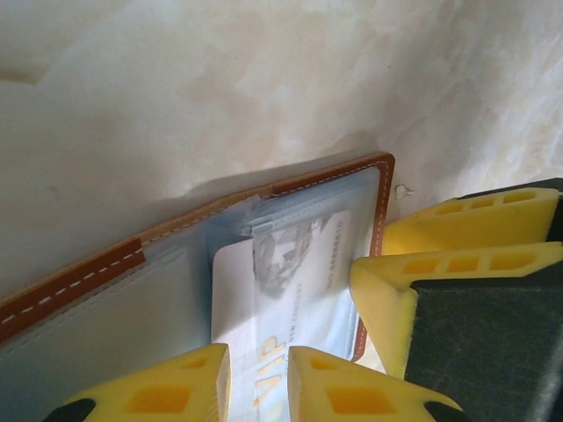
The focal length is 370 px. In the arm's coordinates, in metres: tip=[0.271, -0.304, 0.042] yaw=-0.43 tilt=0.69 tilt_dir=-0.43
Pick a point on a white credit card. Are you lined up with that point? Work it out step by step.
White credit card: pixel (281, 281)
Spot straight below the gripper: (228, 333)
Offset right in the image ≈ 0.019 m
Offset up in the image ≈ 0.010 m
Image right, in the arm's axes = (cos(yaw), sin(yaw)) = (cos(-0.43), sin(-0.43)) = (0.909, -0.417)
Image up, in the arm's axes = (-sin(yaw), cos(yaw)) = (0.417, 0.909)
Move = offset right × image right + offset up × image up = 0.019 × (0.909, -0.417) + 0.010 × (0.417, 0.909) = (0.021, 0.001) m
New position = tip + move = (0.271, -0.304) + (0.021, 0.001) = (0.292, -0.303) m
Length of the move = √(0.021² + 0.001²) = 0.021 m
Lined up (within 0.02 m)? 0.021 ≥ 0.02, so no
